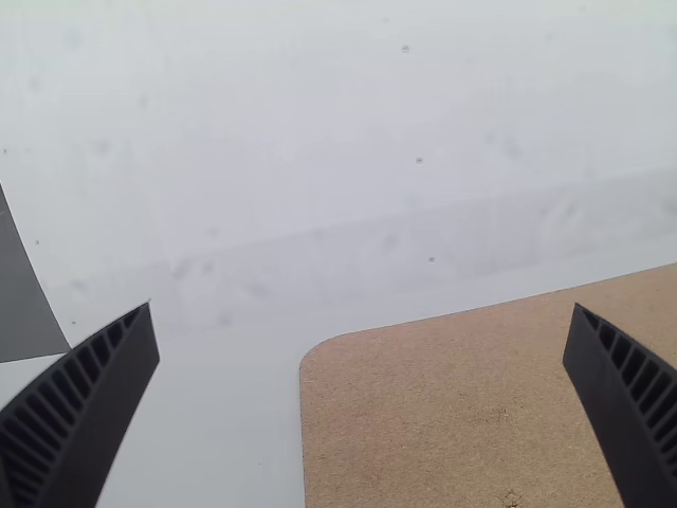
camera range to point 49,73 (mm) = 615
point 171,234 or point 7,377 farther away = point 171,234
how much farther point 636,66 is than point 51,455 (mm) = 608
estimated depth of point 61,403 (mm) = 88
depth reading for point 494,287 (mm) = 490
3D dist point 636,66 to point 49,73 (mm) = 795
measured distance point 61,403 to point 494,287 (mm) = 434
